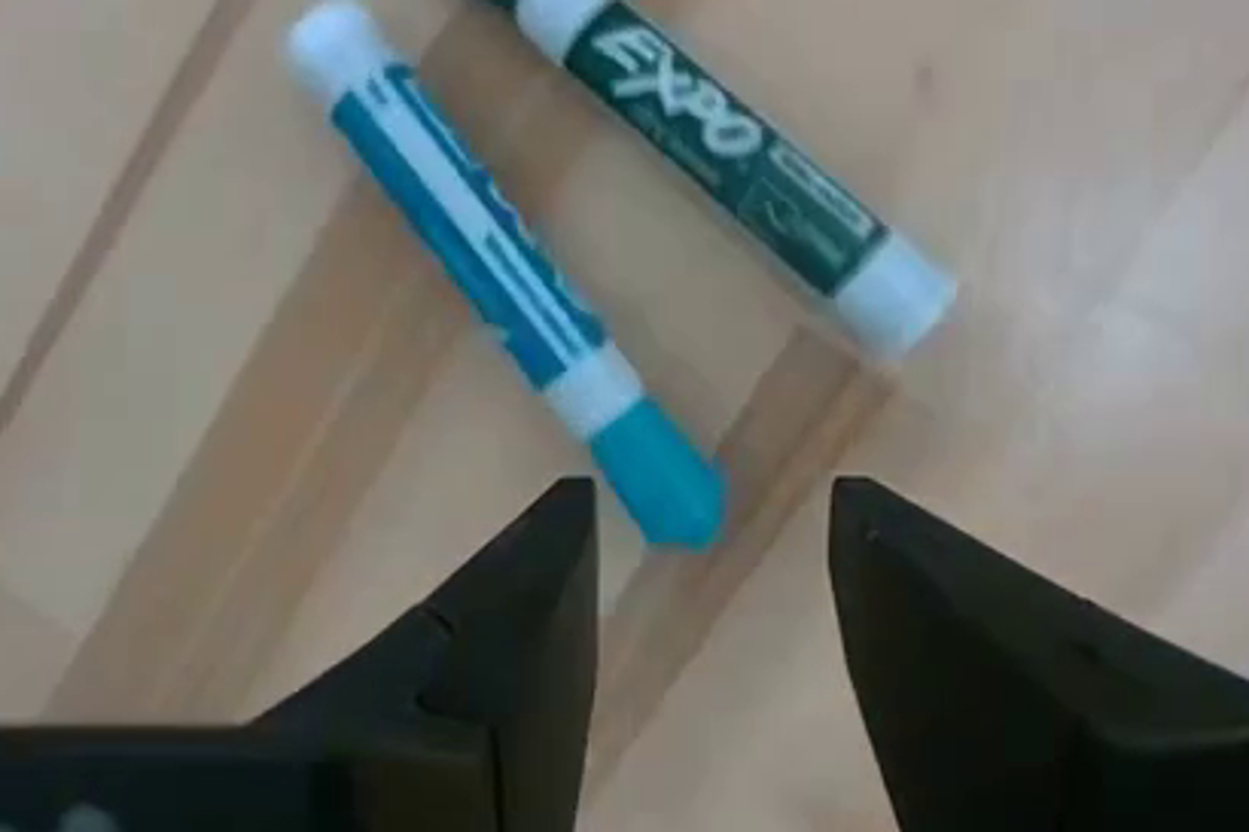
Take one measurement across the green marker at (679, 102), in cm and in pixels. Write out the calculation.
Physical size ≈ 1.5 cm
Endpoints: (649, 138), (707, 71)
Size in the image = sqrt((707 - 649)^2 + (138 - 71)^2) = 89 px
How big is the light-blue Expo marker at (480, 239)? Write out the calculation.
Physical size ≈ 11.9 cm
Endpoints: (309, 14), (709, 541)
Size in the image = sqrt((709 - 309)^2 + (541 - 14)^2) = 662 px
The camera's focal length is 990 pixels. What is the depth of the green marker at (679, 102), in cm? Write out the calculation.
Distance = focal length * physical size / size in the image = 990 * 1.5 / 89 = 16.7 cm
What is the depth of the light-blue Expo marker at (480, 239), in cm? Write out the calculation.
Distance = focal length * physical size / size in the image = 990 * 11.9 / 662 = 17.8 cm
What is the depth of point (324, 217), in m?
0.195
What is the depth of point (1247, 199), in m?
0.175
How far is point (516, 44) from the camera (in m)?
0.189
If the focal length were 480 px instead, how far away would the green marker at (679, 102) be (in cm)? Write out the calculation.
Distance = focal length * physical size / size in the image = 480 * 1.5 / 89 = 8.1 cm
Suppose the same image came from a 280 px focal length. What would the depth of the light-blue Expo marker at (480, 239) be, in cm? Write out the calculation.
Distance = focal length * physical size / size in the image = 280 * 11.9 / 662 = 5.0 cm
